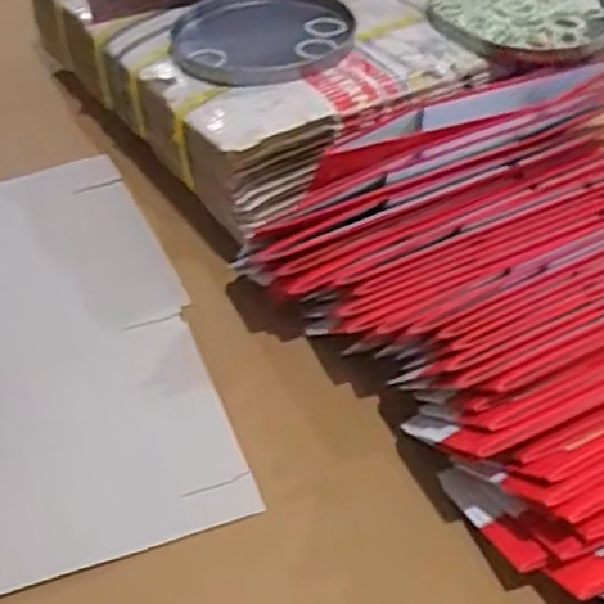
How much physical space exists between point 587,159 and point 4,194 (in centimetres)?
56.4

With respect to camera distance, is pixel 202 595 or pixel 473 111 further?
pixel 473 111

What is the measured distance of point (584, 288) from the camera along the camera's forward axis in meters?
0.559

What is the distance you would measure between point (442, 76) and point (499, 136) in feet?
0.279

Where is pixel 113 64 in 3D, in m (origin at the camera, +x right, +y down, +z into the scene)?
(-0.189, -0.236, 0.853)

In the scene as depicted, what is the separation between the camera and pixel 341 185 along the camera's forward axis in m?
0.661

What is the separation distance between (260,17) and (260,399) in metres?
0.402

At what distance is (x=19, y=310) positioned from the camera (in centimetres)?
71.6

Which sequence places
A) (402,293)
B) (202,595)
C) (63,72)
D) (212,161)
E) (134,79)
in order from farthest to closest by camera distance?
1. (63,72)
2. (134,79)
3. (212,161)
4. (402,293)
5. (202,595)

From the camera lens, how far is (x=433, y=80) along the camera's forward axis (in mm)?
746

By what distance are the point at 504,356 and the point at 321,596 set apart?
0.191 m

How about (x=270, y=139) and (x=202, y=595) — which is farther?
(x=270, y=139)

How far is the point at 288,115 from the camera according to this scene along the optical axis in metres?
0.692

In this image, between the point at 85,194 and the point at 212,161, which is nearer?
the point at 212,161

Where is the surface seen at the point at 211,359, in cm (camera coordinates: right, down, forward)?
(-7.5, 4.8, 68.3)

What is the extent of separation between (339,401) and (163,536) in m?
0.172

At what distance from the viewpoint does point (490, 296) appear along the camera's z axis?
1.847 feet

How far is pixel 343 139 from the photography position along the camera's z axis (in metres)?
0.694

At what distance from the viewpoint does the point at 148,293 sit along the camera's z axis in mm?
713

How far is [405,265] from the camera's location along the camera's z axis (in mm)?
636

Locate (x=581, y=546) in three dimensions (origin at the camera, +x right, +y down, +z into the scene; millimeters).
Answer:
(165, 144, 476)

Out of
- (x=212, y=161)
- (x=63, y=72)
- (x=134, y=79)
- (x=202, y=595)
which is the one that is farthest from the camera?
(x=63, y=72)

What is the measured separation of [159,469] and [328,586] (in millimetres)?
154
